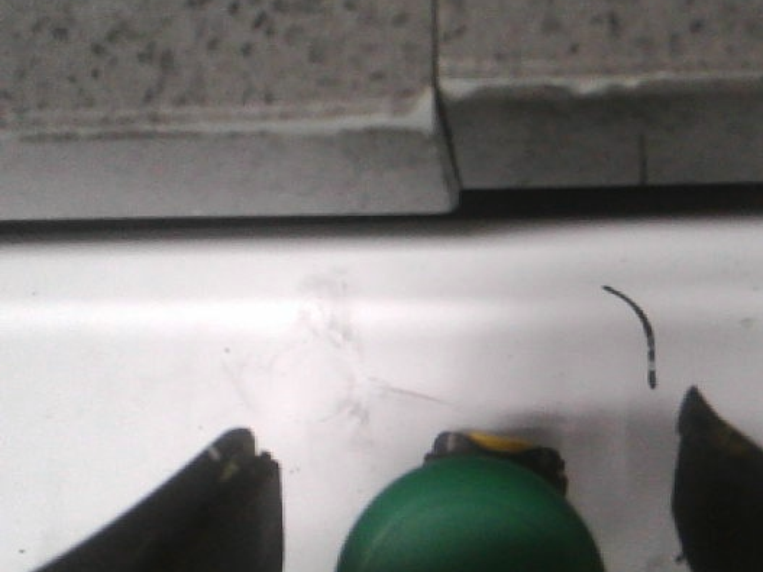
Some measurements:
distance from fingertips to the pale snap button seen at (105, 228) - Not visible
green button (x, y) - (471, 566)
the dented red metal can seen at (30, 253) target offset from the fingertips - Not in frame
